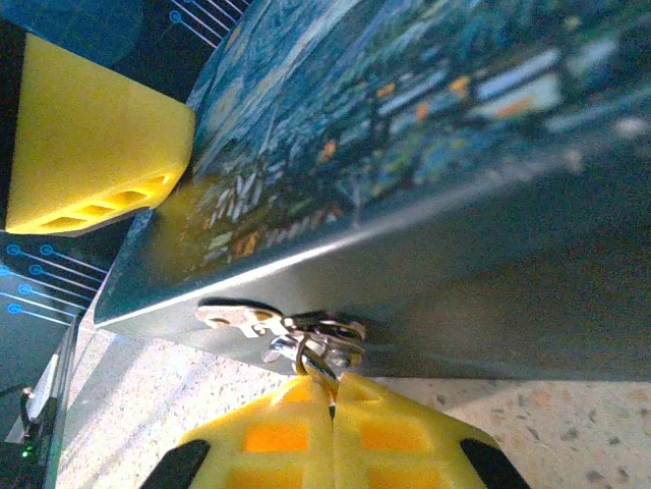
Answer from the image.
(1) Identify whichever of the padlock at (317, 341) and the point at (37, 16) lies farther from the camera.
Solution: the point at (37, 16)
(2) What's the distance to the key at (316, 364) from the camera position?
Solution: 8.9 cm
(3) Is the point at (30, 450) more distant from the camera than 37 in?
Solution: no
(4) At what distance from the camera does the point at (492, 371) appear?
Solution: 9.3 cm
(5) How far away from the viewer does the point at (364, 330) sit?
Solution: 8.3 cm
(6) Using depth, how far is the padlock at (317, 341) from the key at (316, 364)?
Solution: 0.5 cm
